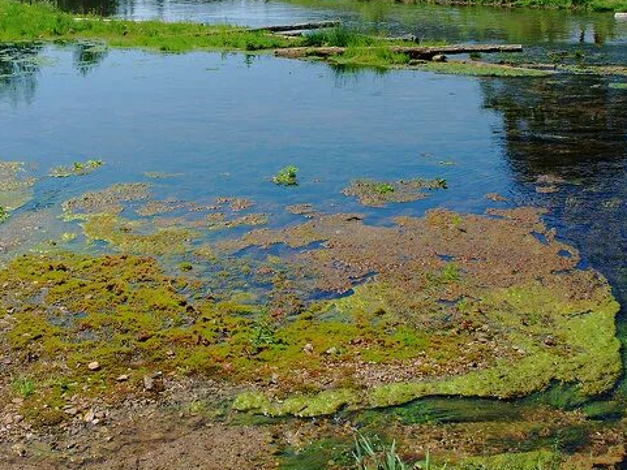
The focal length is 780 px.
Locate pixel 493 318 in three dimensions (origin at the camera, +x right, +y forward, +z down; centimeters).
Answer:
(176, 843, 82)

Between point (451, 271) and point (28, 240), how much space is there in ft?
17.4

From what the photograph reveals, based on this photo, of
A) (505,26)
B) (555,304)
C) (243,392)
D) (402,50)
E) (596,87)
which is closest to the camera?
(243,392)

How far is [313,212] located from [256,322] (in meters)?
3.56

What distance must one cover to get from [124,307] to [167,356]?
110 centimetres

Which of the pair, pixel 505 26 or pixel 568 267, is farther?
pixel 505 26

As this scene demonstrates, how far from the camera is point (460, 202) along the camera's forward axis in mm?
12103

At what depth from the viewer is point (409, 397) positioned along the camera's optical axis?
22.5 feet

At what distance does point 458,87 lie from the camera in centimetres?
2160

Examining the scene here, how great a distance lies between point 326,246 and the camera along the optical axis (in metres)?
10.0

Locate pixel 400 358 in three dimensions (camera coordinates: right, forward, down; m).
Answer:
(0.74, 7.44, 1.10)

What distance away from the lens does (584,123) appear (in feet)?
57.8

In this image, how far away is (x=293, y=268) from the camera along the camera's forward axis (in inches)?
368

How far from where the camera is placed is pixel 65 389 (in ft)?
21.6

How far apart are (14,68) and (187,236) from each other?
16371mm

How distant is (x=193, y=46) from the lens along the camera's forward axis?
28.1 meters

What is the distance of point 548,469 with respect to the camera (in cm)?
592

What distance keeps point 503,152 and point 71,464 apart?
36.8 ft

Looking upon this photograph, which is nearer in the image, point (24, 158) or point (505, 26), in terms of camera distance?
point (24, 158)

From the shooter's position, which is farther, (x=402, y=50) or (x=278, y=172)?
(x=402, y=50)

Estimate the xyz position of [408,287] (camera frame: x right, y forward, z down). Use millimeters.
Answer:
(998, 9033, 553)

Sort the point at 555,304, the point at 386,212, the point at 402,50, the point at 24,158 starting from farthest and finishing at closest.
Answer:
the point at 402,50 > the point at 24,158 > the point at 386,212 > the point at 555,304

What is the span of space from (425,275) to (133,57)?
19368 mm
